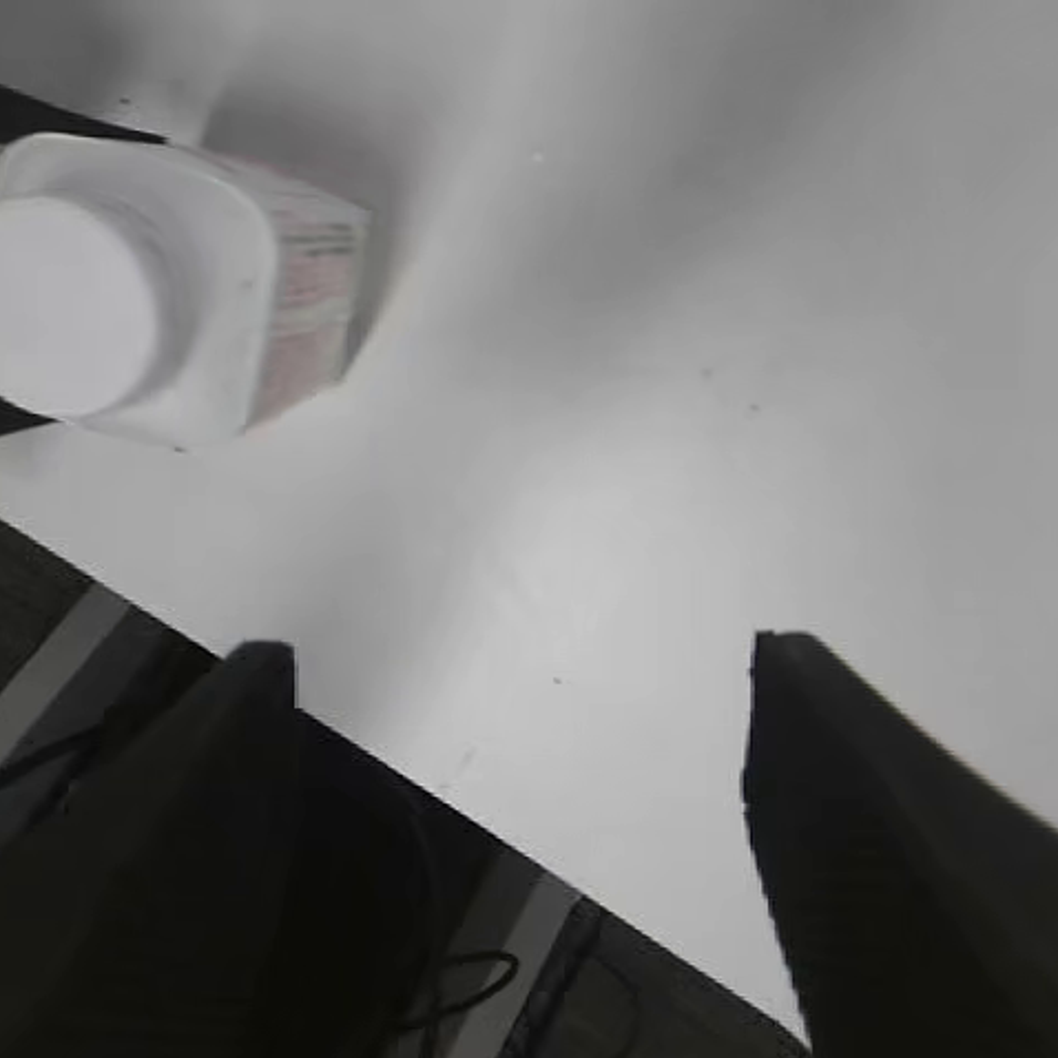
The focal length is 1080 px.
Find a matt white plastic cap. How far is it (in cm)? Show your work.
Position in the image: (58, 297)
Edges: (59, 198), (59, 417)
Size in pixels = 417 - 198 = 219 px
Actual size ≈ 3.8 cm
Distance from the camera = focal length * actual size / size in pixels = 1080 * 3.8 / 219 = 18.7 cm
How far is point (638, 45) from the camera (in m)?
0.281
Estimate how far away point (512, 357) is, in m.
0.304
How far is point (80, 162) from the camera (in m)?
0.208
